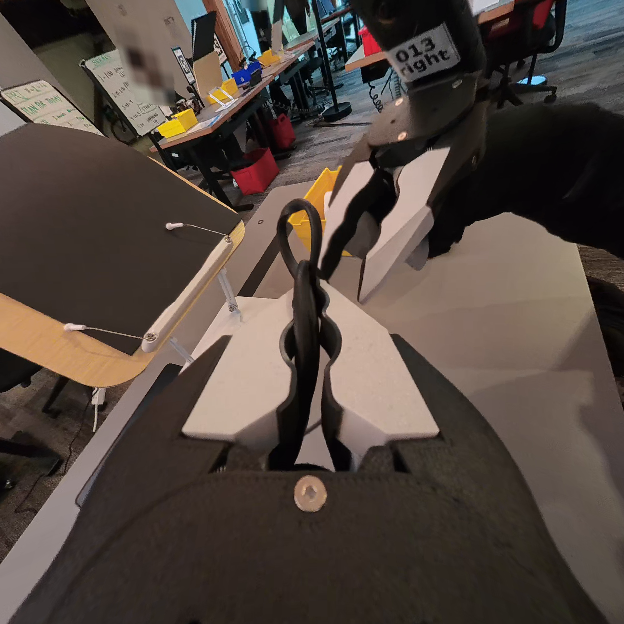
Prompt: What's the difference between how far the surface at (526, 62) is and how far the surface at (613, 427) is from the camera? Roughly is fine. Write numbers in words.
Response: Two hundred thirteen centimetres.

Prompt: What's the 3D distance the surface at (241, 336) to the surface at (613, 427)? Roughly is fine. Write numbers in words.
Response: Forty centimetres.

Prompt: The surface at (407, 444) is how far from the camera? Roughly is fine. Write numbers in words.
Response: Six centimetres.

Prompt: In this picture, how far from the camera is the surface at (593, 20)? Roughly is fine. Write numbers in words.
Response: Two hundred fifty-nine centimetres.

